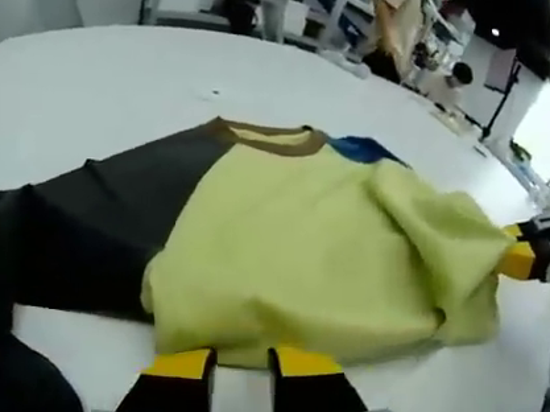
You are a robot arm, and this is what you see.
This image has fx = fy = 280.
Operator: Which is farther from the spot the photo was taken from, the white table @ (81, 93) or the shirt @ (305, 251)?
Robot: the white table
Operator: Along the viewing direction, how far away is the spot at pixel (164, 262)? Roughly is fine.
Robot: 136 millimetres
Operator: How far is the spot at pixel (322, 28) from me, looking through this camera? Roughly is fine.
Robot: 2371 millimetres
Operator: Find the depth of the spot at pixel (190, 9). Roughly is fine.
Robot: 1512 millimetres
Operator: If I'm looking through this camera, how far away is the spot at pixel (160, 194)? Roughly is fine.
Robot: 182 millimetres
